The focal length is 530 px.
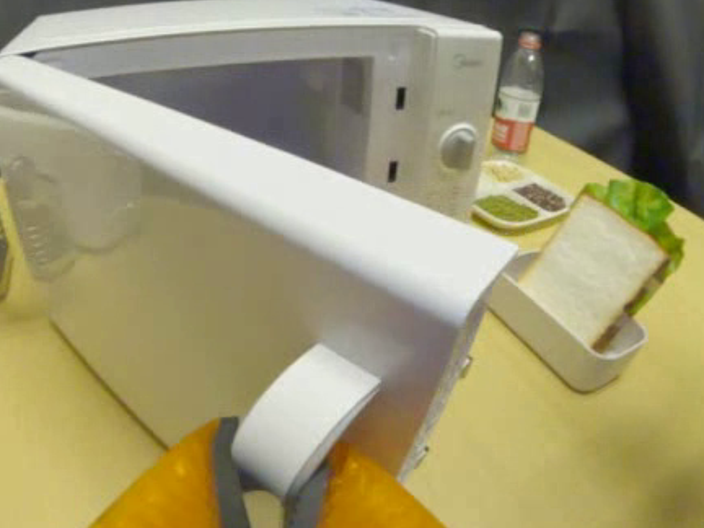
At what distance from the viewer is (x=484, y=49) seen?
17.58 inches

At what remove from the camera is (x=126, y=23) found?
37.2 cm

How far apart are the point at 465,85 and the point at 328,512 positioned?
45.6 centimetres

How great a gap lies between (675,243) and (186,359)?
398mm

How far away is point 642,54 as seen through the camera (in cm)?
99.3

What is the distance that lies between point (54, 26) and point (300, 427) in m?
0.483

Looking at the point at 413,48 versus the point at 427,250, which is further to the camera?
the point at 413,48

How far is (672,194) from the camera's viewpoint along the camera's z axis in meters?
1.103

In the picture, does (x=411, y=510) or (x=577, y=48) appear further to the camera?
(x=577, y=48)

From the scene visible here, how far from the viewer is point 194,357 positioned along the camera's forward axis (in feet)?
0.638

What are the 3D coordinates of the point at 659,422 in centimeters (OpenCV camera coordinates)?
(29.2, 17.3, 40.3)

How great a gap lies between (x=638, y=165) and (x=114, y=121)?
131.8 cm

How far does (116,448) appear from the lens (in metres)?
0.343

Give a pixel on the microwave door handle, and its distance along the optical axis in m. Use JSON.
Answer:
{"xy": [303, 419], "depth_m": 0.116}

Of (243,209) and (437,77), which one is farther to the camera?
(437,77)

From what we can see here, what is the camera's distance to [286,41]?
38.8 centimetres

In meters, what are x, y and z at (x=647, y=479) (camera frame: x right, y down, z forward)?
(0.258, 0.211, 0.353)

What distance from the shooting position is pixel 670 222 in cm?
71.6
